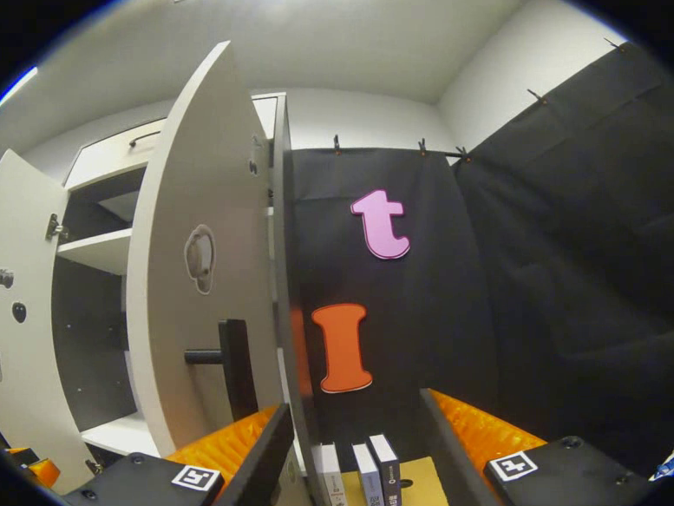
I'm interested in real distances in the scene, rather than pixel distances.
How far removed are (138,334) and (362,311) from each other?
779 mm

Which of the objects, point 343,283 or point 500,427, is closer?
point 500,427

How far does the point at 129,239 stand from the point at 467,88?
8.483 ft

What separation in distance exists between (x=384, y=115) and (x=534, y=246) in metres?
1.84

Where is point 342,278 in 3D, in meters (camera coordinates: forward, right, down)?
(0.874, 0.017, 0.090)

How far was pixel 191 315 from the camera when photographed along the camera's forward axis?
0.485ft

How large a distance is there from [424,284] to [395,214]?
0.981 feet

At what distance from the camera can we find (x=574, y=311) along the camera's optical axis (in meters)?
0.56

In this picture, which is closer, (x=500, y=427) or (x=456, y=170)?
(x=500, y=427)

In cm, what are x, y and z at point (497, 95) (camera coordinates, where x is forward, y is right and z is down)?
(148.5, 114.7, -136.1)

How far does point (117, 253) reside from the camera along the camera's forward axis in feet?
1.48

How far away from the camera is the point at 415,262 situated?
90.5cm

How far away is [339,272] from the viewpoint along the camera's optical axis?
880mm

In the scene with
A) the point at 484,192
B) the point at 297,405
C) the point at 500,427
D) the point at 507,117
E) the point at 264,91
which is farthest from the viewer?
the point at 264,91

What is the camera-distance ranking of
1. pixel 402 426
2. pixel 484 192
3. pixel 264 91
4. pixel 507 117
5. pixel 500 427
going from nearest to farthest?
pixel 500 427
pixel 402 426
pixel 484 192
pixel 507 117
pixel 264 91

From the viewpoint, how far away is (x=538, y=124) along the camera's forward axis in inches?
28.40

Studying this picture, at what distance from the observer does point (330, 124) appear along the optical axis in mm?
1931

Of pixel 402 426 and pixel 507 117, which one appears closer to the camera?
pixel 402 426

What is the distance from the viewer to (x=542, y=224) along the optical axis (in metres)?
0.72

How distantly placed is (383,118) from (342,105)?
0.37 metres

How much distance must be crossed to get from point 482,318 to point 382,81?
94.54 inches

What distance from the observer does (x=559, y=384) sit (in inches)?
20.71

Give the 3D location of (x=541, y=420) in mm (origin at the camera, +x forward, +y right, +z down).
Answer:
(524, 633, 556)
